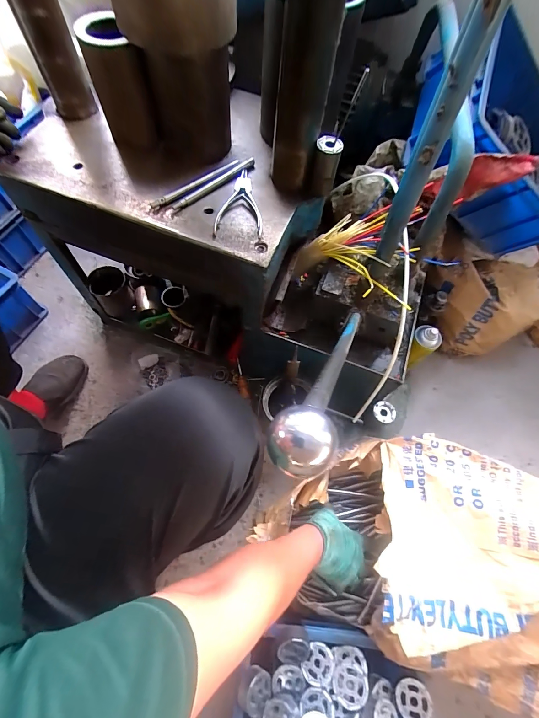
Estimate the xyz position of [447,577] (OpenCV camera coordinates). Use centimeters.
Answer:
(26.8, 33.0, 48.7)

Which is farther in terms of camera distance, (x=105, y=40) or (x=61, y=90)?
(x=61, y=90)

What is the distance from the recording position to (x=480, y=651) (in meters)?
0.474

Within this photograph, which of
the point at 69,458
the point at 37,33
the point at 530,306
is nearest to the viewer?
the point at 69,458

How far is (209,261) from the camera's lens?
490mm

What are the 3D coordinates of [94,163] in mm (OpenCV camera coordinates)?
(-280, -313, 518)

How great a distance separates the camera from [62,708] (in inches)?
6.15

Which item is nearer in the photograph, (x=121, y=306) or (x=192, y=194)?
(x=192, y=194)

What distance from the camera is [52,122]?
0.557 meters

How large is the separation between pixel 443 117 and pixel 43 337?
3.080ft

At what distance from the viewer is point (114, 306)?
81.8 centimetres

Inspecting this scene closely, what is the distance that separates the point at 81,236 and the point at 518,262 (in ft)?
3.226

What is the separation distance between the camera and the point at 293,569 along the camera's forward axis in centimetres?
41.6

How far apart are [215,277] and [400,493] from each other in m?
0.485

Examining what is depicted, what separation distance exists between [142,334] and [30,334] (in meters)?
0.287

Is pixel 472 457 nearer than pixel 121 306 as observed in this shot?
Yes

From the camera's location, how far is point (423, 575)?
490 millimetres

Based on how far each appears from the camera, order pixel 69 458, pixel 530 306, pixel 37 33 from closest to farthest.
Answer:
pixel 69 458 < pixel 37 33 < pixel 530 306

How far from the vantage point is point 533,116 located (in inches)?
29.01

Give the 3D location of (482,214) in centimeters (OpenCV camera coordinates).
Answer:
(44.9, -30.4, 68.2)

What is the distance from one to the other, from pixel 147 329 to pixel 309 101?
603 millimetres

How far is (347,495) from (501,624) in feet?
0.957

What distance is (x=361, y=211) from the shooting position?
61.0cm
